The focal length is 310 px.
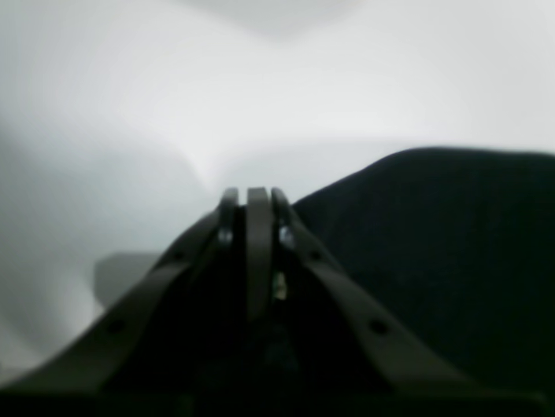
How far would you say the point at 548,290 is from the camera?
15.4cm

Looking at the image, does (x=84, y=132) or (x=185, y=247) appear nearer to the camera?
(x=185, y=247)

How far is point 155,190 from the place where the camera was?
0.15 metres

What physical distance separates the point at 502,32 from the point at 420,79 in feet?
0.14

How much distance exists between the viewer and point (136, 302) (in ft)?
0.21

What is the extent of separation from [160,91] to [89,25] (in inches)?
2.13

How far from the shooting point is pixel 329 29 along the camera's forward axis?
0.499ft

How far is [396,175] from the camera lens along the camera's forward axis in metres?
0.15

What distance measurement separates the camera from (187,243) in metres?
0.09

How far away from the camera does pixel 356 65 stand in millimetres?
151

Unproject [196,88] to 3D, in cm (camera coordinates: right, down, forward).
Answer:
(-4.1, -5.9, 15.3)

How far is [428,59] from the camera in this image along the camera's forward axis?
0.15 m

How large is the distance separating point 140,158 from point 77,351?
117 mm

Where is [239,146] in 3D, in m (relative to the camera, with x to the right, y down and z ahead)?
(-0.019, -0.030, 0.152)

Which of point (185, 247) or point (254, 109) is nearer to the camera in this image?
point (185, 247)

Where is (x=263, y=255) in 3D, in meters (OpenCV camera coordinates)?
(-0.004, 0.014, 0.096)

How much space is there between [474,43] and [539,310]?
0.13 meters

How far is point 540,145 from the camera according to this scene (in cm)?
15.0

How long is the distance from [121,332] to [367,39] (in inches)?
6.17

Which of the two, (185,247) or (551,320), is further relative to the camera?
(551,320)
